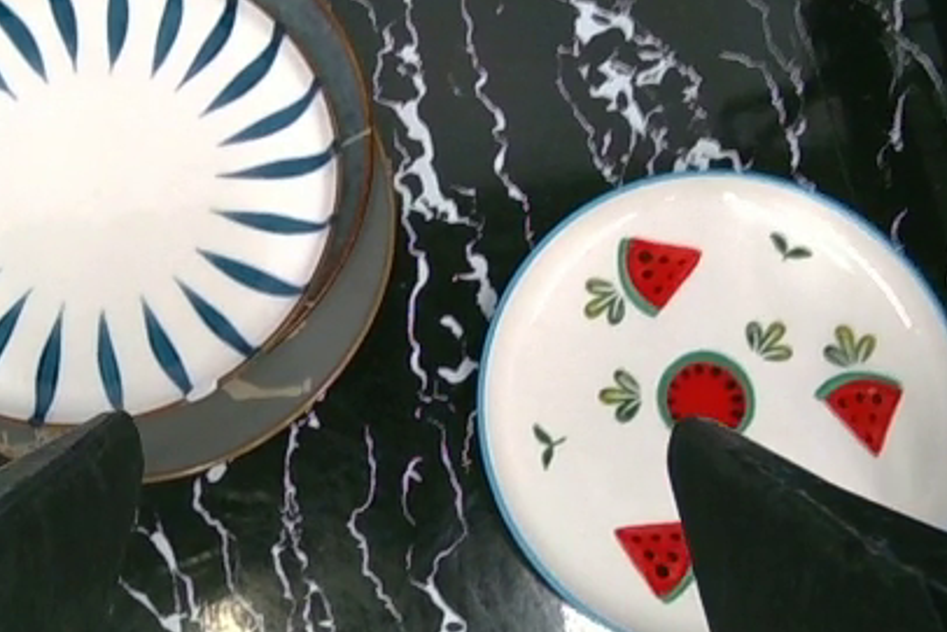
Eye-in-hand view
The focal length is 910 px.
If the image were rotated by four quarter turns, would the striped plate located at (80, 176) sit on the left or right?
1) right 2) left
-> 2)
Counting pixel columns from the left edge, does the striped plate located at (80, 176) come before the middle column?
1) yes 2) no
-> 1)
